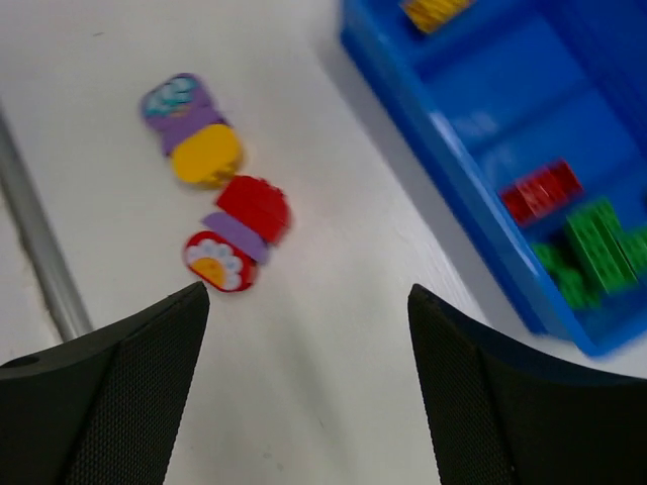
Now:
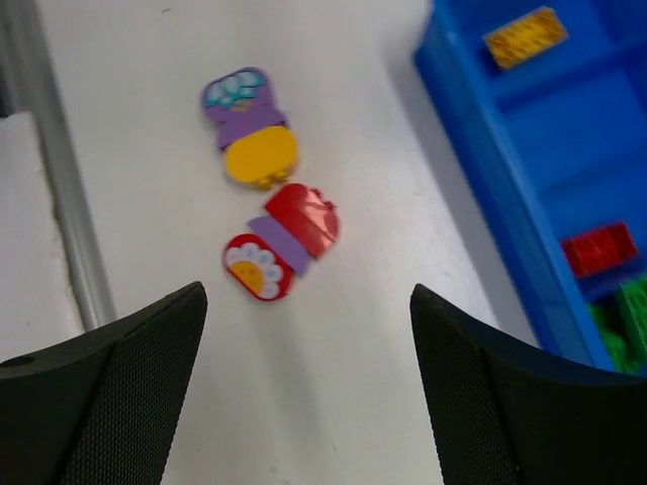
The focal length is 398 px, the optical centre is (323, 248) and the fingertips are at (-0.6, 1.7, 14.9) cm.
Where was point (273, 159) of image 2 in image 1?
[217, 157]
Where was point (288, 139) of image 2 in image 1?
[229, 135]
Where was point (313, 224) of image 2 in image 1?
[266, 213]
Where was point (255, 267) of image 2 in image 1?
[215, 261]
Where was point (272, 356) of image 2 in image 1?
[246, 344]
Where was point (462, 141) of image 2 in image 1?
[396, 109]
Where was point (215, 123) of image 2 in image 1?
[157, 131]
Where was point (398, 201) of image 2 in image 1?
[346, 177]
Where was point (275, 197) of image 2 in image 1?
[225, 192]
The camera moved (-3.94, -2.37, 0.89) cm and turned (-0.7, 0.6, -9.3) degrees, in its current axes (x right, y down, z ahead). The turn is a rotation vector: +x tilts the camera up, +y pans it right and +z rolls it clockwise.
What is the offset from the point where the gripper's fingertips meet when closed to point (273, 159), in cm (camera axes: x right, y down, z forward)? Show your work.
In image 1: (217, 157)
Lens distortion: small
Without the rotation = (217, 157) rotated by (0.7, -0.6, 9.3) degrees = (229, 135)
Disparity in x = 229 - 273 = -44 px
Pixels from centre = 229 - 323 = -94 px
Depth = (focal length × move right - pixels from centre × move ahead) / disparity = (398 × (-3.94) - (-94) × 0.89) / (-44) = (-1568.12 - (-83.66)) / (-44) = -1484.46 / (-44) = 33.7 cm
Right of the camera = (x - centre x) × depth / focal length = (273 - 323) × 33.7 / 398 = -4.2 cm
Down from the camera = (y - centre y) × depth / focal length = (159 - 248) × 33.7 / 398 = -7.5 cm
From the fingertips = (right, down, depth) - fingertips = (-4.2, -7.5, 33.7) - (-0.6, 1.7, 14.9) = (-3.6, -9.2, 18.8) cm
Would closing now pinch that exact spot? no
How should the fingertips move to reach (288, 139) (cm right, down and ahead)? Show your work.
In image 1: (229, 135)
Lens distortion: small
Without the rotation = (229, 135) rotated by (0.7, -0.6, 9.3) degrees = (244, 115)
Disparity in x = 244 - 288 = -44 px
Pixels from centre = 244 - 323 = -79 px
Depth = (focal length × move right - pixels from centre × move ahead) / disparity = (398 × (-3.94) - (-79) × 0.89) / (-44) = (-1568.12 - (-70.31)) / (-44) = -1497.81 / (-44) = 34.0 cm
Right of the camera = (x - centre x) × depth / focal length = (288 - 323) × 34.0 / 398 = -3.0 cm
Down from the camera = (y - centre y) × depth / focal length = (139 - 248) × 34.0 / 398 = -9.3 cm
From the fingertips = (right, down, depth) - fingertips = (-3.0, -9.3, 34.0) - (-0.6, 1.7, 14.9) = (-2.4, -11.0, 19.1) cm
Would closing now pinch that exact spot? no
